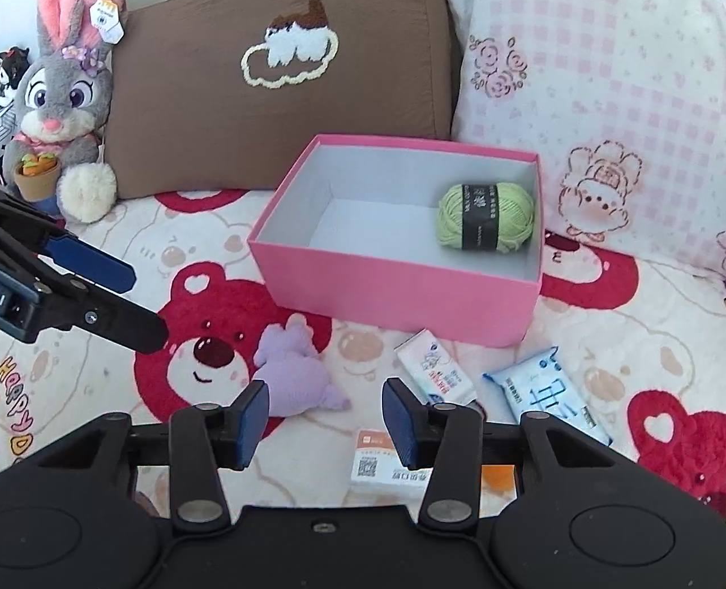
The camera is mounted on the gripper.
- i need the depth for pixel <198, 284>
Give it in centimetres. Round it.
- roughly 53 cm
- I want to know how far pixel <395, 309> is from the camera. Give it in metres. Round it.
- roughly 0.42 m
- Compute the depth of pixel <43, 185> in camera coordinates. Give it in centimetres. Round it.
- roughly 56 cm
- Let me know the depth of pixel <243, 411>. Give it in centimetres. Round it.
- roughly 10 cm
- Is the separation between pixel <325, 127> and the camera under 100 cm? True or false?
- true
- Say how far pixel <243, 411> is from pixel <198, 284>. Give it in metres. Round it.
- roughly 0.47 m
